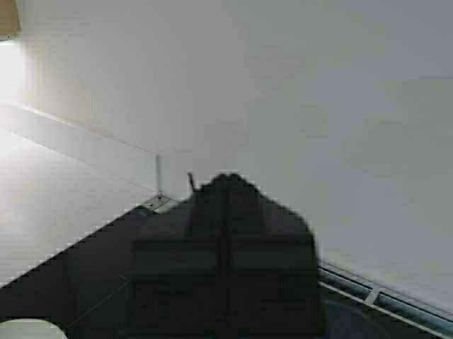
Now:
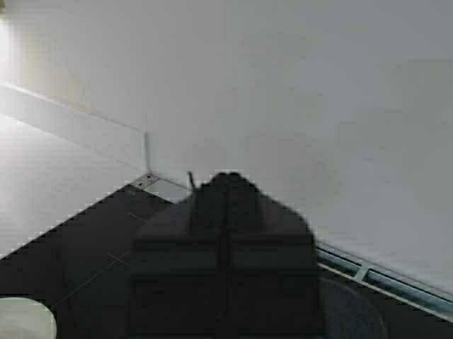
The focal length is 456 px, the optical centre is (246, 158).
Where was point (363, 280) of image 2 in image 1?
[374, 303]
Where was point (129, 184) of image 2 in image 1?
[140, 206]
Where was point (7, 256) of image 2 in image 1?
[18, 278]
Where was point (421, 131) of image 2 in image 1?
[430, 153]
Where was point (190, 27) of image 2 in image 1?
[200, 52]
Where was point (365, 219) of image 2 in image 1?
[375, 242]
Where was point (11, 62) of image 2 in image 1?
[27, 86]
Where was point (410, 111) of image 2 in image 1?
[418, 134]
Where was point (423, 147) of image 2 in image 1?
[433, 170]
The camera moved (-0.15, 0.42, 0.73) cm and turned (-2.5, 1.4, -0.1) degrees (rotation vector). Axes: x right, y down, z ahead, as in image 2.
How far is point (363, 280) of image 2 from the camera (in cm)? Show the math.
In image 1: (374, 303)
Lens distortion: small
With the camera's turn undone = (374, 303) rotated by (2.5, -1.4, 0.1) degrees = (360, 281)
Parallax in x = 360 - 363 = -3 px, too small to triangulate
Depth: about 75.4 cm
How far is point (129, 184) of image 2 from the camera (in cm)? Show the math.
In image 1: (140, 206)
Lens distortion: small
With the camera's turn undone = (140, 206) rotated by (2.5, -1.4, 0.1) degrees = (129, 186)
Parallax in y = 186 - 184 = 2 px, too small to triangulate
Depth: about 99.1 cm
